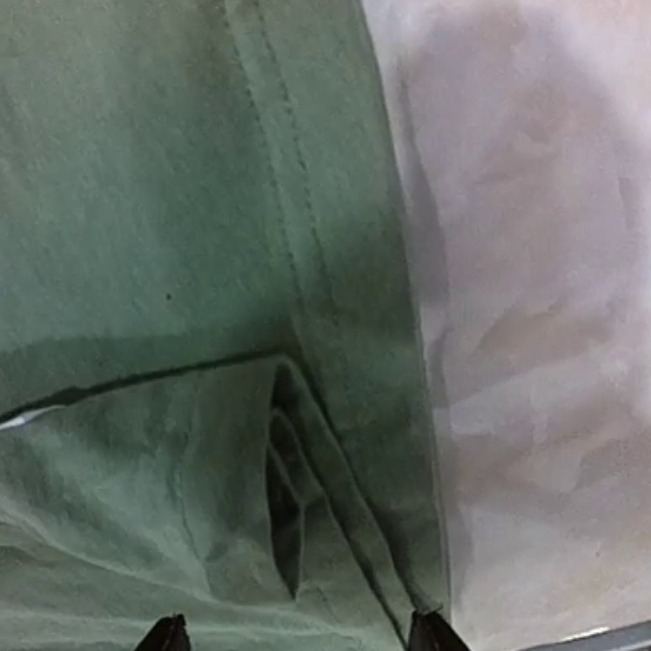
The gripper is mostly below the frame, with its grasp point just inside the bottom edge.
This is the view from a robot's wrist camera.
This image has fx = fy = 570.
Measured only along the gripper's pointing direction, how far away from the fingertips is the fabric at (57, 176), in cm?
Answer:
4.8 cm
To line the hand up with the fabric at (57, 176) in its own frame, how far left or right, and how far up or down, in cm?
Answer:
4.8 cm to the left, then 7.5 cm up
